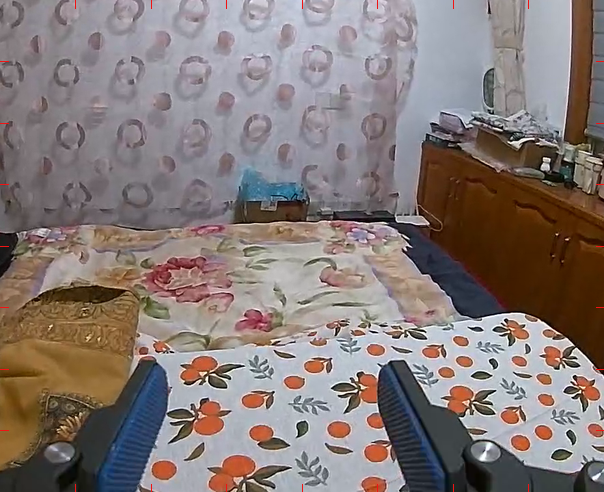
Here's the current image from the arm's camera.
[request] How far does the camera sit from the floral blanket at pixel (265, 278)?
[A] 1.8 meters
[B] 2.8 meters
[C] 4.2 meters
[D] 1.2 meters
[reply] D
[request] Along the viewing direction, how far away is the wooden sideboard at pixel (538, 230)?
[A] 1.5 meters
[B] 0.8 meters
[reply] A
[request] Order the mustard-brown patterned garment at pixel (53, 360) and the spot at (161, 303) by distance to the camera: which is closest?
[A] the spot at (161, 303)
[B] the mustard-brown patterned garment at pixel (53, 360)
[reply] B
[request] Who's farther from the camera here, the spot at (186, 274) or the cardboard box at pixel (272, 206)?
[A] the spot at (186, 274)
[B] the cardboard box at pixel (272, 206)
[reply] B
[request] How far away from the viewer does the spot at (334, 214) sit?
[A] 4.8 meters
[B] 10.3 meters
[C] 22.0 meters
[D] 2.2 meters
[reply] D
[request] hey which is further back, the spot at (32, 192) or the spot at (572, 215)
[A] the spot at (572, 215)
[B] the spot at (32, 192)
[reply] B
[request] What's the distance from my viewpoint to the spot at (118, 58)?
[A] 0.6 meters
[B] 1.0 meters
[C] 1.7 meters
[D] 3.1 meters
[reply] C
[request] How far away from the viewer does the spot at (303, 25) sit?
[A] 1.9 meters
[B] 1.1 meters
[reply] A
